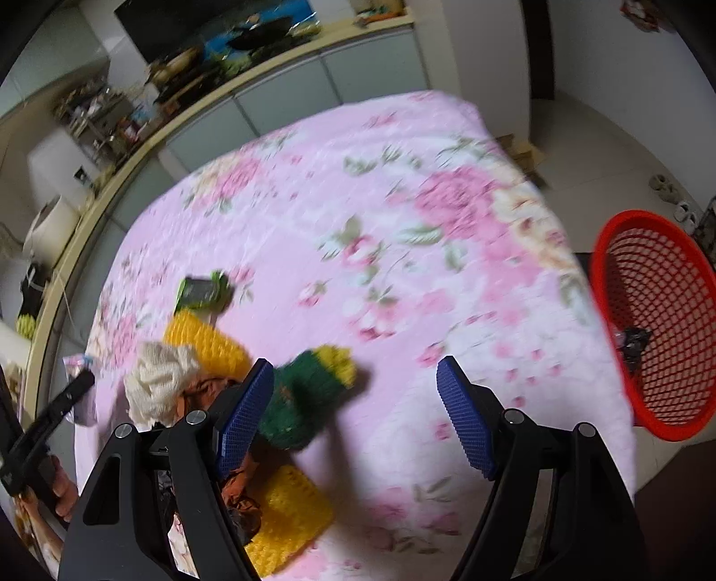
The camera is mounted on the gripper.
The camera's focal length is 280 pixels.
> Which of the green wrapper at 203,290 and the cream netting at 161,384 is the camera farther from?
green wrapper
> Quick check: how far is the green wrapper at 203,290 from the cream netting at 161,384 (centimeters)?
9.5
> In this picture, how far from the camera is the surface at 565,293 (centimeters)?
12.9
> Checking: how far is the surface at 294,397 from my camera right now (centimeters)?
13.4
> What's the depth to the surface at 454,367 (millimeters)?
103
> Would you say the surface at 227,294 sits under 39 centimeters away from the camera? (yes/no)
Yes.
